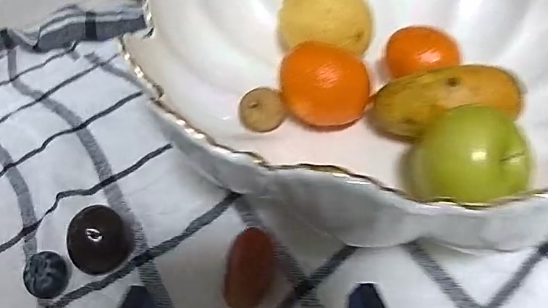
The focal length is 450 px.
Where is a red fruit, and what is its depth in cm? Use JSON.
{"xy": [248, 277], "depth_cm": 16.5}
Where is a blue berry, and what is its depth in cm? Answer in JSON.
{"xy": [45, 271], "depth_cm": 17.3}
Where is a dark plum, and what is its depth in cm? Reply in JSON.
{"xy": [98, 240], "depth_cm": 17.7}
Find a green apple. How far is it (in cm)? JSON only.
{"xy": [473, 161], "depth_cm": 14.9}
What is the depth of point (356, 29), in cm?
24.3
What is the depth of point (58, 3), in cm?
42.5
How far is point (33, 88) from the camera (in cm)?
31.2
